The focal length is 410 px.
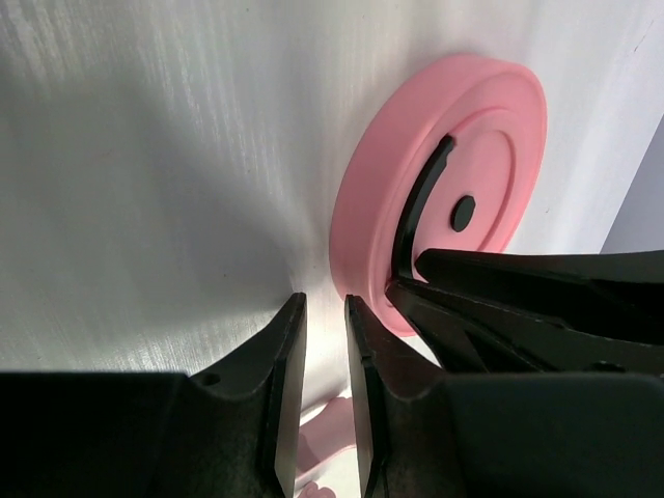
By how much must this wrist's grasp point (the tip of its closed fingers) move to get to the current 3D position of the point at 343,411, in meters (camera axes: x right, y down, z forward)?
(0.007, 0.057, 0.045)

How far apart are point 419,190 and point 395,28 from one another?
5.2 centimetres

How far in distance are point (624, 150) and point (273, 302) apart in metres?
0.392

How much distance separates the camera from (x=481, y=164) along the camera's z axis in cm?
16.9

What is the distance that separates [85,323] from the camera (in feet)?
0.328

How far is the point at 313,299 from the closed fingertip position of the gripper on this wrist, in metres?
0.010

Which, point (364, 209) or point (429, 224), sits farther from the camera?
point (429, 224)

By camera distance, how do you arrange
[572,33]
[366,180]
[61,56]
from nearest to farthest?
1. [61,56]
2. [366,180]
3. [572,33]

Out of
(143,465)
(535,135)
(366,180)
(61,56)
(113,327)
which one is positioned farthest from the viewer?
(535,135)

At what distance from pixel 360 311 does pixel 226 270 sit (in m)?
0.043

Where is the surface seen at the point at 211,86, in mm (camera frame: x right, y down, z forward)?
(-29, -39, 96)

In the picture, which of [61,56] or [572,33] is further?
[572,33]

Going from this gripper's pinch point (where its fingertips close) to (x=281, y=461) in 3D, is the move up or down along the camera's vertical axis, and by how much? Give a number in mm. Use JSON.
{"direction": "down", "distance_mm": 21}

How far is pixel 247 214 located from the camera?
11.9 cm

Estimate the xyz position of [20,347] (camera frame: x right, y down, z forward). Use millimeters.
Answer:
(-72, 22, 92)

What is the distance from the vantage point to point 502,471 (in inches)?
1.15

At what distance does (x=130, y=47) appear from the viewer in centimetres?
8.1

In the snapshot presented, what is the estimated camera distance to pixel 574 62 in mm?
222

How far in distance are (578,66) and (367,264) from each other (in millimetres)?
188

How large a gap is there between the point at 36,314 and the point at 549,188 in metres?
0.298

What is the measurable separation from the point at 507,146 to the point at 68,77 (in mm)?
162

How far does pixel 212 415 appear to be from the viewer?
4.4 cm

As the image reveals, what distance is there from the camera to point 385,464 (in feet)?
0.212

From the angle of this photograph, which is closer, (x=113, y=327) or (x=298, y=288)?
(x=113, y=327)

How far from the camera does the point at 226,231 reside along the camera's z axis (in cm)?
11.7

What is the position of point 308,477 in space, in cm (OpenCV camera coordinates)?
(-1.4, 12.6, 22.5)

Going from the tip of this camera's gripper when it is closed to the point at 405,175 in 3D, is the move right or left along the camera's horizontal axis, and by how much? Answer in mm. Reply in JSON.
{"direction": "right", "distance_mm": 25}
